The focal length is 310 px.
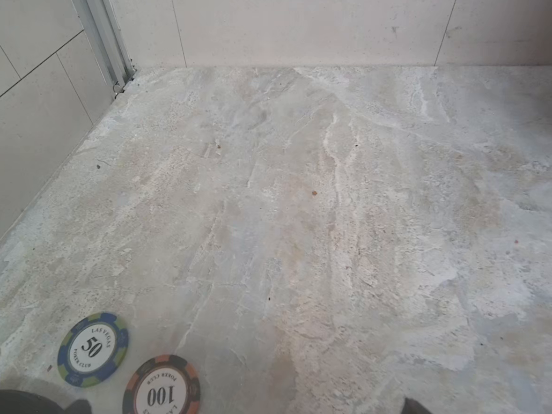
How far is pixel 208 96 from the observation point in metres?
0.34

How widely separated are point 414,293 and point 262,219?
10.4cm

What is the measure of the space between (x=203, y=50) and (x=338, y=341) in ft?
1.21

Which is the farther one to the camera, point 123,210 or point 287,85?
point 287,85

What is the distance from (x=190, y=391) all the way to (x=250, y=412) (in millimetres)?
32

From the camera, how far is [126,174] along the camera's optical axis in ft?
0.88

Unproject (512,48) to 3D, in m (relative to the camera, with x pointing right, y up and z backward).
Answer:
(0.242, 0.151, -0.363)

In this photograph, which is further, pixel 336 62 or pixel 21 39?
pixel 336 62

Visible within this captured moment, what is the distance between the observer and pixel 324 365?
159 millimetres

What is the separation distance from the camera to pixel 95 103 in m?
0.37

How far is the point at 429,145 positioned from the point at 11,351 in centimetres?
31.9

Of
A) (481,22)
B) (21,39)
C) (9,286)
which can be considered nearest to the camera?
(9,286)

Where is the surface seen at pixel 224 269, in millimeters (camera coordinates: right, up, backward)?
(-34, -38, -198)

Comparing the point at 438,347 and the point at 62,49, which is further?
the point at 62,49

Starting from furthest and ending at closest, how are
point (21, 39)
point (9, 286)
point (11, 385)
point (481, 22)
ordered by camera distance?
point (481, 22) > point (21, 39) > point (9, 286) > point (11, 385)

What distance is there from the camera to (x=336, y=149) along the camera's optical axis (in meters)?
0.27

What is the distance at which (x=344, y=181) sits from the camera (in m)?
0.24

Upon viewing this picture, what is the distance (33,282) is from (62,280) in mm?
22

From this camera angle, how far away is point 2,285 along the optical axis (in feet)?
0.65

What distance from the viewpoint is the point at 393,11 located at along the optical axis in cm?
35.8

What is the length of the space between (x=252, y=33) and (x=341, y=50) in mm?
106

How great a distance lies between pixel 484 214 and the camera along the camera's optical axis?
219 millimetres

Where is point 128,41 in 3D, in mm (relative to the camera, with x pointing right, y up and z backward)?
(-194, 201, -410)
